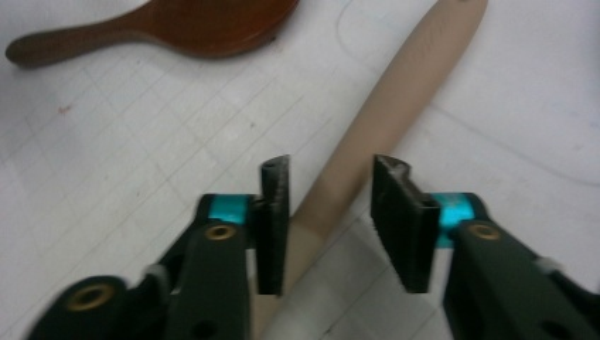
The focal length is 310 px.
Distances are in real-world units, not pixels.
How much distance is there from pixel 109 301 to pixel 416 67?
0.102 m

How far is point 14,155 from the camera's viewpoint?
7.30 inches

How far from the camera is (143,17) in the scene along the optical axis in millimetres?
182

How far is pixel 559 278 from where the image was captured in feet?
0.184

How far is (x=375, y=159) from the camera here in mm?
90

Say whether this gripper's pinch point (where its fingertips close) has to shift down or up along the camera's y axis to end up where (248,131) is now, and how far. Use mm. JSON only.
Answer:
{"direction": "up", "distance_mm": 25}

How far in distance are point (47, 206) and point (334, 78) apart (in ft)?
0.540

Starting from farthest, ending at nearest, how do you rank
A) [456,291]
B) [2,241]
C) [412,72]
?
[2,241]
[412,72]
[456,291]

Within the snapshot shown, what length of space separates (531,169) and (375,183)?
0.062 m

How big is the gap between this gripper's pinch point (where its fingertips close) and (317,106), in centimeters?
4.6

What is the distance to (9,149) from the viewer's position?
18.9 cm

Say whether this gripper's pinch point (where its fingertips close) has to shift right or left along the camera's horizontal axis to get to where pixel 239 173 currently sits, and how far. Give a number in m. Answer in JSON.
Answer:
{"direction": "left", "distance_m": 0.036}

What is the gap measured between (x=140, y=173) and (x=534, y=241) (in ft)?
0.548

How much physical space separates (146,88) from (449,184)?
0.166 metres

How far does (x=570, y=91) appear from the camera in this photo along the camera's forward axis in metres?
0.114

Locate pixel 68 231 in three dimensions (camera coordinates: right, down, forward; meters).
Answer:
(-0.116, 0.031, 0.152)

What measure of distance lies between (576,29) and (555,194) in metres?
0.072

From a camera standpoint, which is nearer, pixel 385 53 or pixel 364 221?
pixel 364 221

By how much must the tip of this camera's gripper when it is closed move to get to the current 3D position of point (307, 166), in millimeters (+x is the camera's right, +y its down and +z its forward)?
(-6, -8, 19)

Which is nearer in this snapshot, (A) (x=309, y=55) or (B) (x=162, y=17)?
(A) (x=309, y=55)

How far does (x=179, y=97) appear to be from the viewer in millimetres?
168

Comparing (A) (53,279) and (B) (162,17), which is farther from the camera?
(B) (162,17)

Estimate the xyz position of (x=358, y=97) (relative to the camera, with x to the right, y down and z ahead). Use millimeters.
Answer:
(26, -32, 138)

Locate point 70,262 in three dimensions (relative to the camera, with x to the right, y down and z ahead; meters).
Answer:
(-0.109, 0.045, 0.145)

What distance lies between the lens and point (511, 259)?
5.7 cm

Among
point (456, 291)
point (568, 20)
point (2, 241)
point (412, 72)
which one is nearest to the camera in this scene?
point (456, 291)

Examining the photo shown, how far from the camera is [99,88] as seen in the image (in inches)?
7.43
